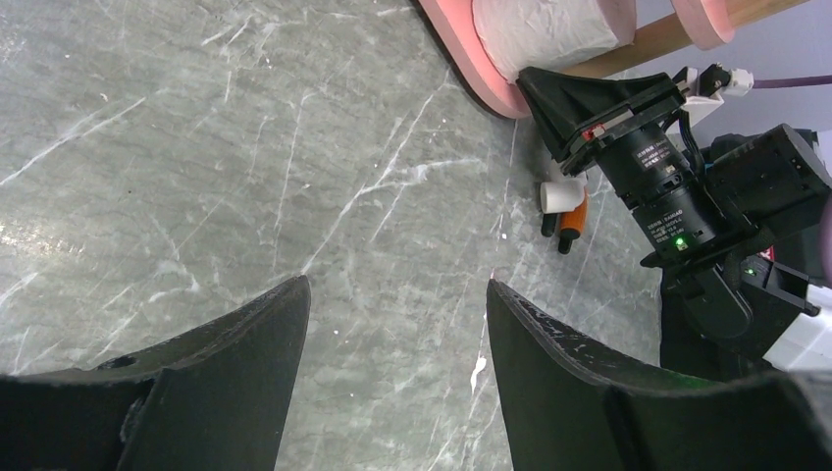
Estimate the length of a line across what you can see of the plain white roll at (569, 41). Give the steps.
True size ≈ 12.5 cm
Opposite edges: (482, 41), (632, 41)
Size in pixels = 632 − 482 = 150 px
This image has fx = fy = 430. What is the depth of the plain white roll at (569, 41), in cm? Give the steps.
Depth = focal length × true size ÷ size in pixels = 430 × 12.5 ÷ 150 = 35.8 cm
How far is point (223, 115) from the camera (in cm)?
24.8
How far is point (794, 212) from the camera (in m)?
0.301
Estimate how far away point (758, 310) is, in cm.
31.4
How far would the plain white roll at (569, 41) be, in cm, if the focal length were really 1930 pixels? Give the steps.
Depth = focal length × true size ÷ size in pixels = 1930 × 12.5 ÷ 150 = 160.8 cm
